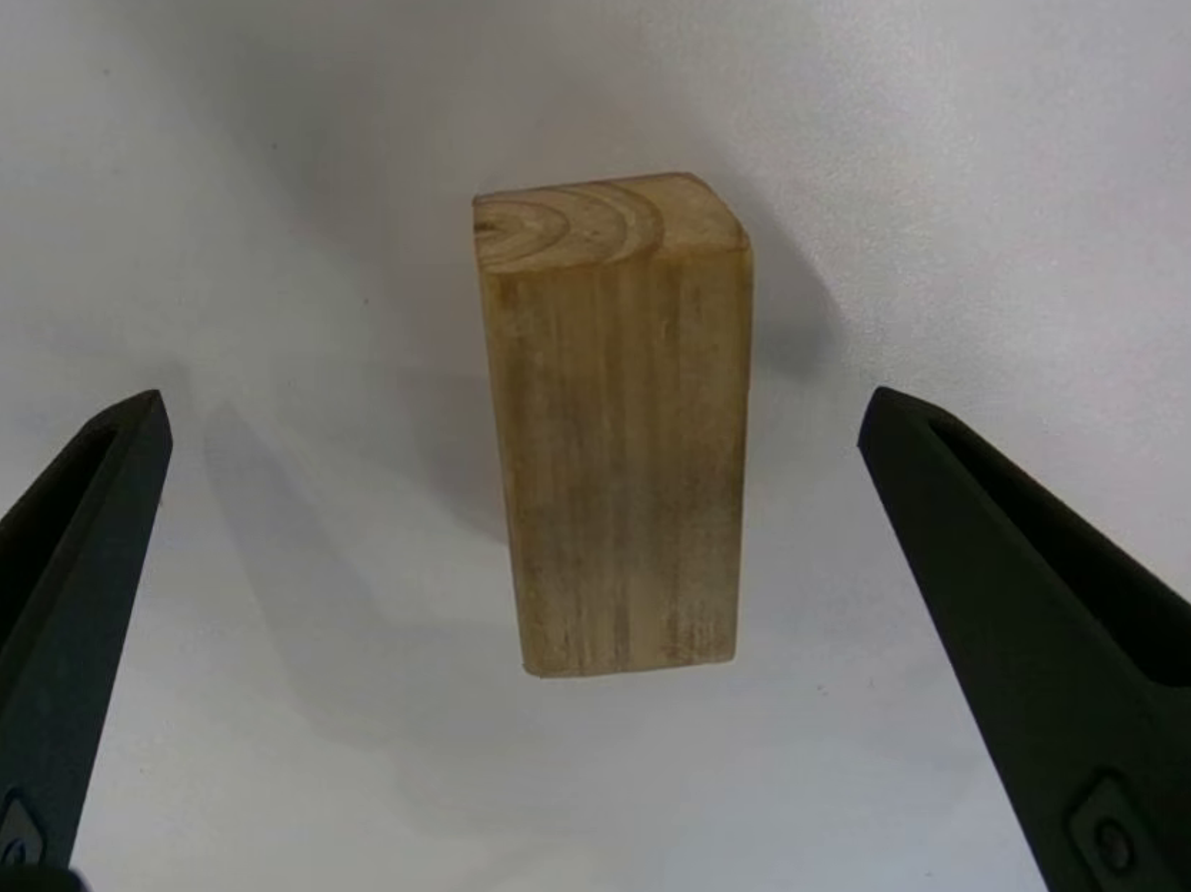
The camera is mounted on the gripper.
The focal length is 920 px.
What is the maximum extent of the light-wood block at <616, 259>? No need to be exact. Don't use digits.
sixty-five millimetres

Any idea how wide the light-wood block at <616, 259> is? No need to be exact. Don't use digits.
twenty-nine millimetres

